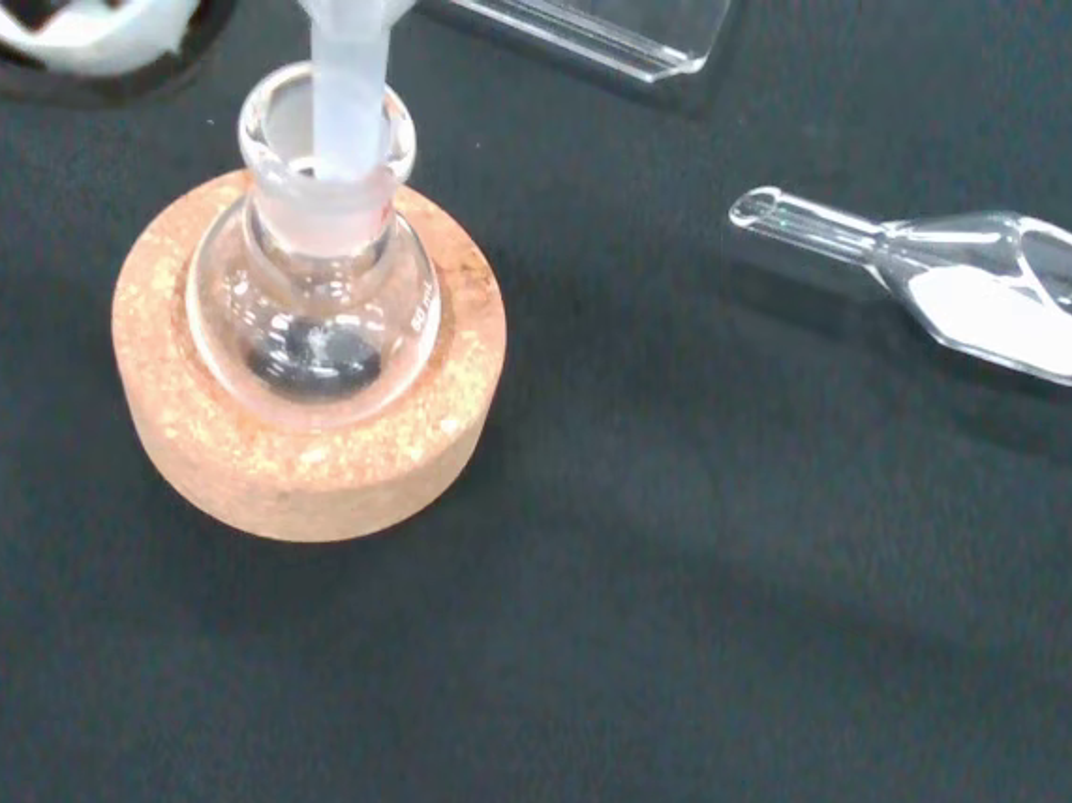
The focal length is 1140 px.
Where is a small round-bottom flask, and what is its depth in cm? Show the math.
Position in the image: (310, 299)
Edges: (218, 219), (439, 293)
Apparent span = sqrt((439 - 218)**2 + (293 - 219)**2) = 233 px
Physical span ~ 4.5 cm
Distance from the camera = focal length * physical span / apparent span = 1140 * 4.5 / 233 = 22.0 cm
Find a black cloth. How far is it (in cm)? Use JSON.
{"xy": [740, 627], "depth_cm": 25.2}
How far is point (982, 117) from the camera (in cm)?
33.6
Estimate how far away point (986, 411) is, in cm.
29.0
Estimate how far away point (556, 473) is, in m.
0.260
